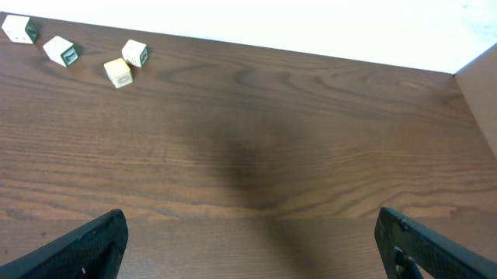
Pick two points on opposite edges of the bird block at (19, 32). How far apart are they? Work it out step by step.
Actual size: about 4.3 cm
Edge pixels: (18, 42), (21, 16)
Size in the image = sqrt((21 - 18)^2 + (42 - 16)^2) = 26 px
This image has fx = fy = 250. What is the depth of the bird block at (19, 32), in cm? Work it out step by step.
Depth = focal length * actual size / size in the image = 250 * 4.3 / 26 = 41.3 cm
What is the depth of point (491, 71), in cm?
55.1
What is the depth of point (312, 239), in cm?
37.5
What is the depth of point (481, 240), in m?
0.431
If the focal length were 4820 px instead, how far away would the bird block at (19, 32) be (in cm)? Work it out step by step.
Depth = focal length * actual size / size in the image = 4820 * 4.3 / 26 = 797.2 cm
